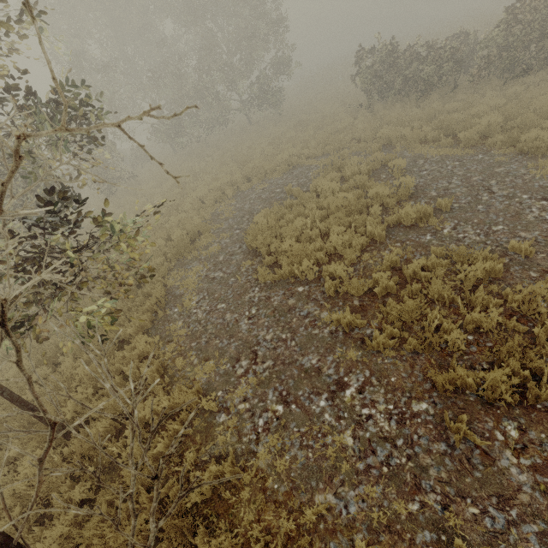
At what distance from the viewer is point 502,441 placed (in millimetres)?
3537

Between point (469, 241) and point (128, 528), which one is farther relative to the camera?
point (469, 241)

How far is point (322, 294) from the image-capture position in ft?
21.6

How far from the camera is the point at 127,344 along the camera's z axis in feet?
24.0

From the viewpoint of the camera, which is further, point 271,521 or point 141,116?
point 271,521

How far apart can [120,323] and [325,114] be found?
18.5m

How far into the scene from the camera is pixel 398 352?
488 cm

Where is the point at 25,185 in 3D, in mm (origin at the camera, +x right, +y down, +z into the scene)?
(-8858, -3156, 9758)

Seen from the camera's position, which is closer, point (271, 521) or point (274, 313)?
point (271, 521)

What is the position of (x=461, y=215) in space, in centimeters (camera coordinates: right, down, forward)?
(498, -156, 727)

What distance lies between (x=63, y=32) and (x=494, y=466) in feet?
94.8

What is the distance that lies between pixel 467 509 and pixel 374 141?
13.9 m

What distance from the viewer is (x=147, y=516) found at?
3.77m

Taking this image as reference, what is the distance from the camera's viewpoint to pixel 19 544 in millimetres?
2391

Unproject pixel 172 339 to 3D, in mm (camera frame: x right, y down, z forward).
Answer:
(-2568, 1658, 6934)

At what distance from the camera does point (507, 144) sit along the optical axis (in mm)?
9195

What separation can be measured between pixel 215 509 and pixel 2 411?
5.40m

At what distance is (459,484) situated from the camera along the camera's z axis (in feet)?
11.0

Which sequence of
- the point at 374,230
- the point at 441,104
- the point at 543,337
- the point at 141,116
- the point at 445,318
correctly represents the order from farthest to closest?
the point at 441,104, the point at 374,230, the point at 445,318, the point at 543,337, the point at 141,116

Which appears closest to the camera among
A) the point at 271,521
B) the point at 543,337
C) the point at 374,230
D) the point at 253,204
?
the point at 271,521

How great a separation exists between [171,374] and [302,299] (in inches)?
135

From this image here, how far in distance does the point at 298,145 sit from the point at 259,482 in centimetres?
1537

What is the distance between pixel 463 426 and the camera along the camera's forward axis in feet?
11.7
